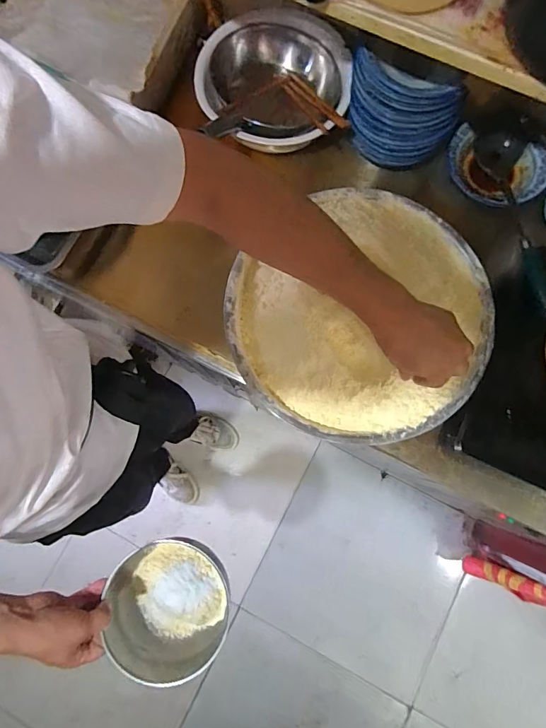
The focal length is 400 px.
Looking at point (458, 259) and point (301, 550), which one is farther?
point (301, 550)

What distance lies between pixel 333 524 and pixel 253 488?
0.305 m

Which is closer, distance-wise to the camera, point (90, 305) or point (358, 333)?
point (358, 333)

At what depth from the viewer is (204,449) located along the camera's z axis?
1407 mm

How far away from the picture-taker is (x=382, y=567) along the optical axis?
4.505ft

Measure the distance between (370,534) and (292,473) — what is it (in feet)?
1.120

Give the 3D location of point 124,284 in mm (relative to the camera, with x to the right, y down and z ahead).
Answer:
(-254, -136, 686)

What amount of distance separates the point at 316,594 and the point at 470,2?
4.887 ft

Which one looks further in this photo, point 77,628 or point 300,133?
point 300,133

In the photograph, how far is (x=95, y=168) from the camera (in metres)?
0.280

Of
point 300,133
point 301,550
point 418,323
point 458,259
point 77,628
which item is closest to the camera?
point 418,323

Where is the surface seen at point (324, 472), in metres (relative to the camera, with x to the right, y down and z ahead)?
(0.184, 0.385, 1.420)

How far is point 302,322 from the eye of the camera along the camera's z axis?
20.13 inches

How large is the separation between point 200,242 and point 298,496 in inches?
39.49

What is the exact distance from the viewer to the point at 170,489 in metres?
1.340

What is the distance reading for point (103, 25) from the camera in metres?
0.722

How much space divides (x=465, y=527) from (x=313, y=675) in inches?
27.42

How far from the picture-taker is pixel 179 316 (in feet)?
2.198

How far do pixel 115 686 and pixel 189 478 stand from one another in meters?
0.724

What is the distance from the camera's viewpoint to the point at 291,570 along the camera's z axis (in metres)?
1.360

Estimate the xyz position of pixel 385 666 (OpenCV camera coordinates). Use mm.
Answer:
(365, 985, 1305)

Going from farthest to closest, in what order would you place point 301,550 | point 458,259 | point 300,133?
point 301,550 → point 300,133 → point 458,259

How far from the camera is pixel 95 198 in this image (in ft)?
0.991
